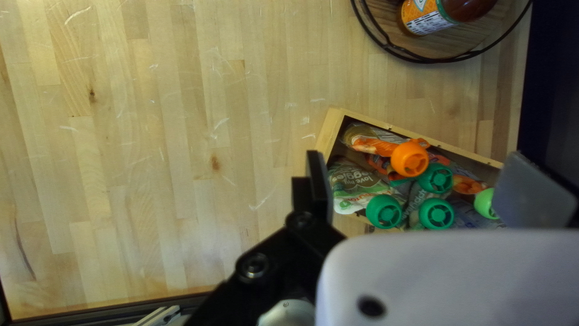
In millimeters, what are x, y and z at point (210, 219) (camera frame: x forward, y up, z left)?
(453, -88, 104)

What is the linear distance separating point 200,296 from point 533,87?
2.357ft

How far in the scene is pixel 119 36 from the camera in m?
0.39

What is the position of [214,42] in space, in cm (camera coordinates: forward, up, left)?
(40.2, 14.7, 8.8)

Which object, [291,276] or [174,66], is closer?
[291,276]

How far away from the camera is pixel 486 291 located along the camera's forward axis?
0.228 ft

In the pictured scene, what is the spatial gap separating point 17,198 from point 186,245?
8.78 inches

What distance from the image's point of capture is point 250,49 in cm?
41.0

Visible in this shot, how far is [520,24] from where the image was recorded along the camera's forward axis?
1.479ft

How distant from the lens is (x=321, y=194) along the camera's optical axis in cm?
12.6

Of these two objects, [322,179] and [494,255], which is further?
[322,179]

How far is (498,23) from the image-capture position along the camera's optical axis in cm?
44.0

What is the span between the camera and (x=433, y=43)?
0.43 m

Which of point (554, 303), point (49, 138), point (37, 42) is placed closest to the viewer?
point (554, 303)

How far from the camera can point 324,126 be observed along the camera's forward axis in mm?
440

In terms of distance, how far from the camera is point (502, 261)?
7.9 centimetres

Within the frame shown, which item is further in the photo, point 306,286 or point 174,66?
point 174,66

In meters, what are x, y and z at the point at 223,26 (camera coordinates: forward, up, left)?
(0.399, 0.166, 0.076)

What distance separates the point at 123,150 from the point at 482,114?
51.5 centimetres

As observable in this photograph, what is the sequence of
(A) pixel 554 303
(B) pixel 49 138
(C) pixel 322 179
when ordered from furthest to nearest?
(B) pixel 49 138, (C) pixel 322 179, (A) pixel 554 303

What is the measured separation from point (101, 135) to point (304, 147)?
0.27 metres

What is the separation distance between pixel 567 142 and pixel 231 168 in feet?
1.97

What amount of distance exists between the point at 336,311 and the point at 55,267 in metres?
0.51
